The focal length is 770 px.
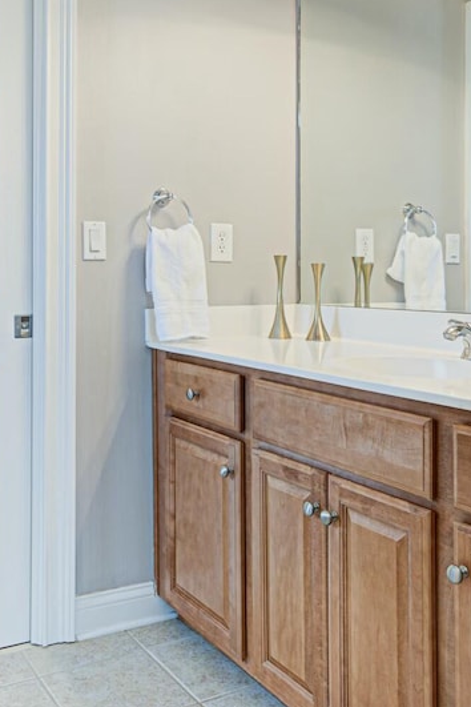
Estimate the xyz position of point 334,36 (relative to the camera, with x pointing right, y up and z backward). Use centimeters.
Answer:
(31, 99, -236)

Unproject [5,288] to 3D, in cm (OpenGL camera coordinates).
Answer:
(-64, 18, -210)

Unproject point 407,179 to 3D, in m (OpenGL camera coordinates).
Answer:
(0.47, 0.48, -2.13)

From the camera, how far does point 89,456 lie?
2.22 meters

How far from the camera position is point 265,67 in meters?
2.42

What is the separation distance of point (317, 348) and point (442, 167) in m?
0.58

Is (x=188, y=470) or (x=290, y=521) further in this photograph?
(x=188, y=470)

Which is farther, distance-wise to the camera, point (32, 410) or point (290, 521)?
point (32, 410)

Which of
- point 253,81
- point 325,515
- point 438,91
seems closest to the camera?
point 325,515

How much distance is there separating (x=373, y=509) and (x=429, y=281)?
0.78m

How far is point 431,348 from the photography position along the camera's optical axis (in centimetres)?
206

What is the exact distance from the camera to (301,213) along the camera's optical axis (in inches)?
99.0

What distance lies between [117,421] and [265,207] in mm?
820

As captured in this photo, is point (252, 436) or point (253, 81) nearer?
point (252, 436)

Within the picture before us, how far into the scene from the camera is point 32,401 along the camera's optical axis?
7.10 feet

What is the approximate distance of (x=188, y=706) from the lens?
195 centimetres

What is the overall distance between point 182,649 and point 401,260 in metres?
1.23

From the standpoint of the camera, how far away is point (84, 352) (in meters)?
2.18

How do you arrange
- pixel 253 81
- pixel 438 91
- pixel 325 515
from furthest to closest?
pixel 253 81, pixel 438 91, pixel 325 515

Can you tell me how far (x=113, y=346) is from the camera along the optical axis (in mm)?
2230

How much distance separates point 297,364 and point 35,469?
87 centimetres

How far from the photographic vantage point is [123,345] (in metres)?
2.25

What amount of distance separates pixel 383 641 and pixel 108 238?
1.25 metres
